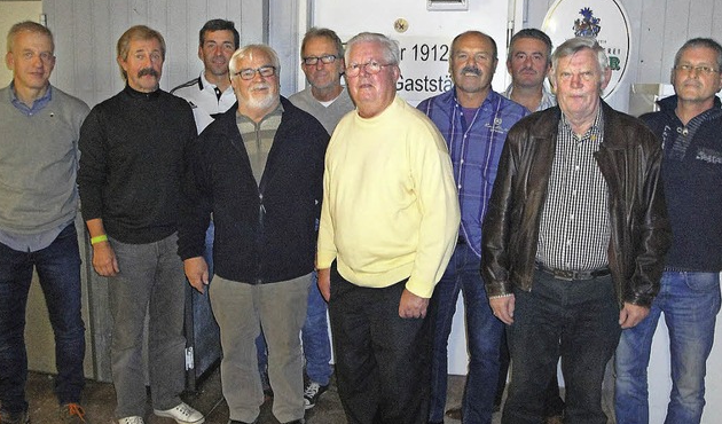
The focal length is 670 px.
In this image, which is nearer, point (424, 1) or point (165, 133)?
point (165, 133)

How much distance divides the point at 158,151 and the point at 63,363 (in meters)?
1.11

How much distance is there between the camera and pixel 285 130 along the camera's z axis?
104 inches

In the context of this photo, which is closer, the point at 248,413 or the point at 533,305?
the point at 533,305

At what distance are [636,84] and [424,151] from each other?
175cm

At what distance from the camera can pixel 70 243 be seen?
118 inches

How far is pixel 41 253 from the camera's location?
9.54ft

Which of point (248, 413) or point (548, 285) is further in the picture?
point (248, 413)

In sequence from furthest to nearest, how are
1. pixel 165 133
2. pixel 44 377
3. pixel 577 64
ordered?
pixel 44 377 → pixel 165 133 → pixel 577 64

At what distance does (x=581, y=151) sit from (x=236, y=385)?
5.47ft

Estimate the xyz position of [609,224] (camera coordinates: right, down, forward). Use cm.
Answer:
(82, 4, 222)

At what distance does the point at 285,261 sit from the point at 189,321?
0.96 m

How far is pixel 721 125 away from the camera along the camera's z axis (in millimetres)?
2388

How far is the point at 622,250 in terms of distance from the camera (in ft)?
7.29

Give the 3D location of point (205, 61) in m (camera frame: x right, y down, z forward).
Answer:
(-0.77, -0.75, 3.33)

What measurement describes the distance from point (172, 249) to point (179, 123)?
1.76ft

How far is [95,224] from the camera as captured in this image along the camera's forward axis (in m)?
2.76

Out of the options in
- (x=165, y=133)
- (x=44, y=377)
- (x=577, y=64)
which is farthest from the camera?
(x=44, y=377)

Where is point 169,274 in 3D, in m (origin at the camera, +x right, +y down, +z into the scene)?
(-0.83, 0.27, 2.90)

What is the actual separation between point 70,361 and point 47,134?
1.03 metres

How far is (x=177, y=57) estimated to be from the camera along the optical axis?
4006 mm

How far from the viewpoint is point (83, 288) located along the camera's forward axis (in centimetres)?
341

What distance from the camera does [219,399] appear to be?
3.37m
